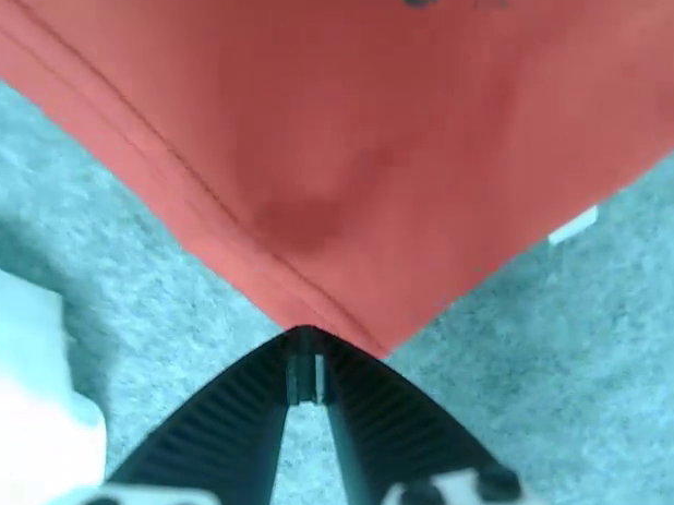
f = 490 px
Question: Which would the camera see as farther away: the spot at pixel (289, 77) or the spot at pixel (504, 452)?
Answer: spot at pixel (504, 452)

Question: For this image, determine the depth of the red shirt near (374, 156). Give it in mm.
Answer: 133

Question: Tell me how far into the scene the spot at pixel (292, 419) sits, measured from the camera. Give it in mm.
Answer: 185

